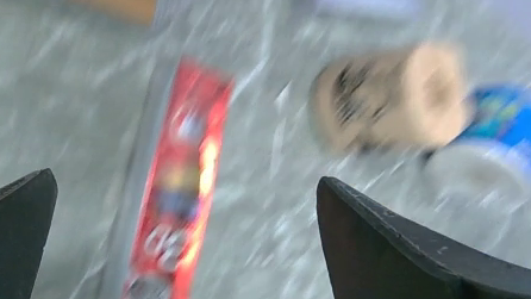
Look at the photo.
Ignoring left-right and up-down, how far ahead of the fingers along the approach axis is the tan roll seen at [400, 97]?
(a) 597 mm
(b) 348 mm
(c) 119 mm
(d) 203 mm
(d) 203 mm
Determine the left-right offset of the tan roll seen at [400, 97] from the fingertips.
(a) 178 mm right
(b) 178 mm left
(a) 178 mm right
